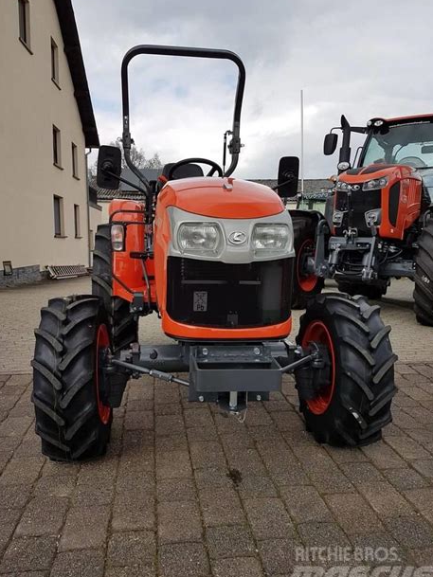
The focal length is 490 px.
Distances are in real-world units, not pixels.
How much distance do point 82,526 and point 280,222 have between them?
1.74m

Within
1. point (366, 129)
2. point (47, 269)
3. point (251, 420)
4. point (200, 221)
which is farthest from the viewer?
point (47, 269)

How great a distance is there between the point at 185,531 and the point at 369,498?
2.97ft

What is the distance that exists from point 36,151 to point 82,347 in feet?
41.9

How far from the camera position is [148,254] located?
3592mm

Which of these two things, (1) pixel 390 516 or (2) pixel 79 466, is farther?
(2) pixel 79 466

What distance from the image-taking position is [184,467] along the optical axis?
264 centimetres

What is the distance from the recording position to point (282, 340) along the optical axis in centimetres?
288

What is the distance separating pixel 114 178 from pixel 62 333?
3.90 feet

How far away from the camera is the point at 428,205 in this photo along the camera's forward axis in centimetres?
666

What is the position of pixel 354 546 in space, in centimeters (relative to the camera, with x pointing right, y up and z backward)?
(56, -105, -200)

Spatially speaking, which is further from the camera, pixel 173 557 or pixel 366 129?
pixel 366 129

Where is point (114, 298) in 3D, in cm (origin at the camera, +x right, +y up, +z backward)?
(-86, -9, -413)

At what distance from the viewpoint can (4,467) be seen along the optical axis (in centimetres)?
264

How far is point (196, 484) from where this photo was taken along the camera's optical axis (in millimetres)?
2470

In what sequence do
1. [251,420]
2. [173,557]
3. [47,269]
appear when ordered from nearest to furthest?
1. [173,557]
2. [251,420]
3. [47,269]

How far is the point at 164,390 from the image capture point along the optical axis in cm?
388

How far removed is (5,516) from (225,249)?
1600 mm

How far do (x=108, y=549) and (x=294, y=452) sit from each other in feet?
4.07

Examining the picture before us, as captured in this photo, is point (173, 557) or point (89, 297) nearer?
point (173, 557)

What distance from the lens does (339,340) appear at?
271 centimetres

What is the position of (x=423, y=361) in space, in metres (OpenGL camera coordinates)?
(1.99, -0.70, -4.74)

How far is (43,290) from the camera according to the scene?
1139cm
